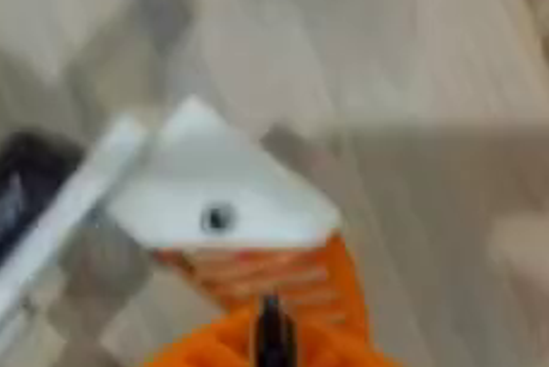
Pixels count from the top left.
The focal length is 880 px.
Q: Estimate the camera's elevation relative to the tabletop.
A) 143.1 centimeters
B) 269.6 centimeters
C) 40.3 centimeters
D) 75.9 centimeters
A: C) 40.3 centimeters
